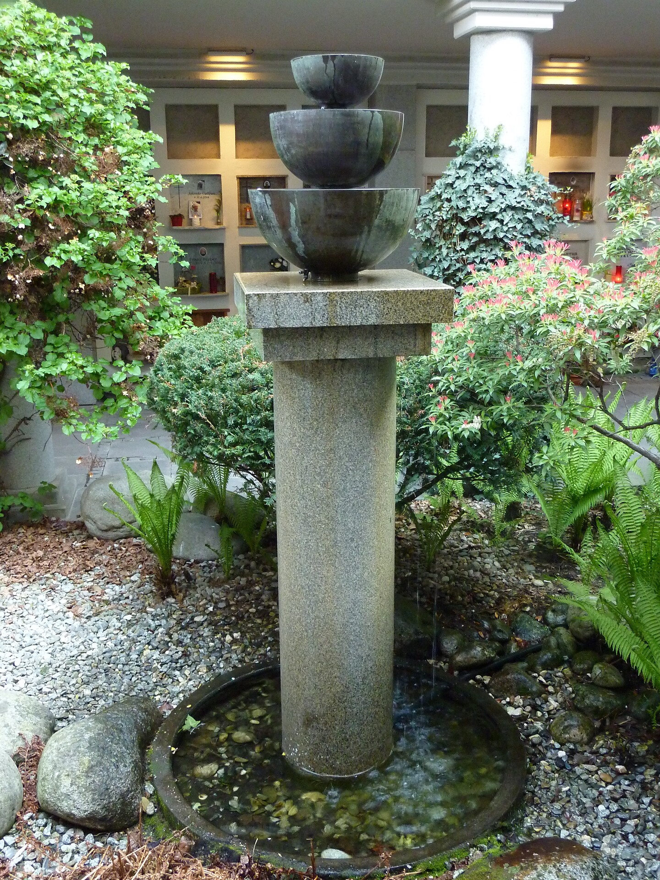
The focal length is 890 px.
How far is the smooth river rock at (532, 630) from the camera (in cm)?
331.8
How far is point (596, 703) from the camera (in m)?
2.56
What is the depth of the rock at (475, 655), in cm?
286.3
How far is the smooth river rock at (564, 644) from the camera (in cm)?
292.9
